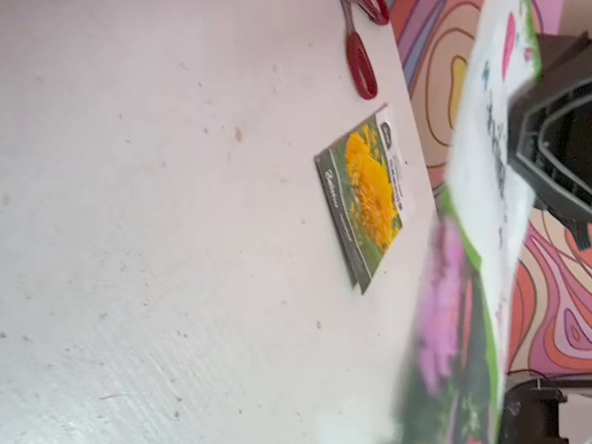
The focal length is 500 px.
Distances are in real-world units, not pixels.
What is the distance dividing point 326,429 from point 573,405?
24.5 cm

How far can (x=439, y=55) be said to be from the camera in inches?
24.04

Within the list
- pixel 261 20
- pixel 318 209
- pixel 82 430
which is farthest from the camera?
pixel 318 209

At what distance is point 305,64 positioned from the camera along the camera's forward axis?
0.381 m

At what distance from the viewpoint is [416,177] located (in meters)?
0.571

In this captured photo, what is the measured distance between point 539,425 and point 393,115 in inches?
12.81

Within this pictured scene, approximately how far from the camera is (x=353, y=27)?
0.449 m

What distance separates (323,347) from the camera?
1.188 ft

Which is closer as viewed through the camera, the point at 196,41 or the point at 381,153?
the point at 196,41

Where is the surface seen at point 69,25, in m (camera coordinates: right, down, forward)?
(-0.086, -0.073, 0.228)

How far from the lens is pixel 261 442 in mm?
297

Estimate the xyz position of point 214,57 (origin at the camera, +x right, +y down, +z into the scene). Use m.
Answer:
(-0.041, -0.085, 0.298)

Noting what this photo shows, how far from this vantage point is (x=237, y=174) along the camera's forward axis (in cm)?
30.3

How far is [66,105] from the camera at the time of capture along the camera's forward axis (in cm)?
22.3

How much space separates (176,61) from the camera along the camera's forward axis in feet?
0.899

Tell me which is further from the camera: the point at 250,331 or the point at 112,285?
the point at 250,331

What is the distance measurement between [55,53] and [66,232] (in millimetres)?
65

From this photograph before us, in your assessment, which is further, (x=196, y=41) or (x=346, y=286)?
(x=346, y=286)

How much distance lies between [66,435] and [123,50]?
150mm

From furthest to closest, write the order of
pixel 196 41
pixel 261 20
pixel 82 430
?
pixel 261 20
pixel 196 41
pixel 82 430

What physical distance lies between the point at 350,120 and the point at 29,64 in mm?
267

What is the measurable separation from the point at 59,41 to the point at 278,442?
22.4 cm

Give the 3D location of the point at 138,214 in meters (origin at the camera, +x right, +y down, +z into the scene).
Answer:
(-0.066, -0.002, 0.244)
